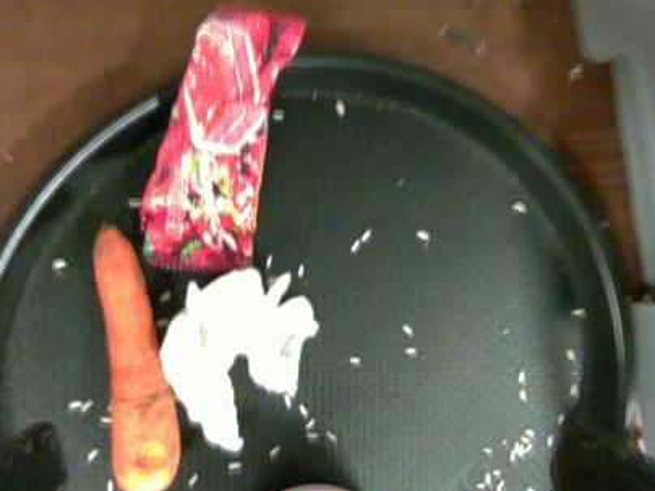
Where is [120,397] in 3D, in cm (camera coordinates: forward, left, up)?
(24.3, 9.8, -7.2)

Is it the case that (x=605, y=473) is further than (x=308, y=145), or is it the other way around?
(x=308, y=145)

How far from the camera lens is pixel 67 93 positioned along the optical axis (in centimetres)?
26.3

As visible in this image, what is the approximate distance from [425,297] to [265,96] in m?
0.141

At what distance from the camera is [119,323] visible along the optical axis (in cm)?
24.6

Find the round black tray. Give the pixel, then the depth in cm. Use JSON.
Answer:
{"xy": [443, 214], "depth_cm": 30.5}

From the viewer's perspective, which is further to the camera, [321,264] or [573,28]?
[573,28]

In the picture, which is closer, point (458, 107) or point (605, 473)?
point (605, 473)

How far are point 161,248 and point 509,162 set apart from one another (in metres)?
0.201

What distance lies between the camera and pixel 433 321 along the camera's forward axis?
0.304m

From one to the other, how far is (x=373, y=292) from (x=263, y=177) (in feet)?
0.288

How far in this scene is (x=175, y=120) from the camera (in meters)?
0.253

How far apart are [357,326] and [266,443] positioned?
3.17 inches

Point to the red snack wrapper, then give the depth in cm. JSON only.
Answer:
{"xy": [224, 141], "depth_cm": 26.1}

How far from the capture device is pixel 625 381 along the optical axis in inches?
12.62

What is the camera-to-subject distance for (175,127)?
0.833 ft

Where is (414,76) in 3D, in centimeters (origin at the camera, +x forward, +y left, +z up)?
(28.5, -4.6, 9.0)

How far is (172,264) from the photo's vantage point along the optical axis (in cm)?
26.4

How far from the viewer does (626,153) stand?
1.060ft
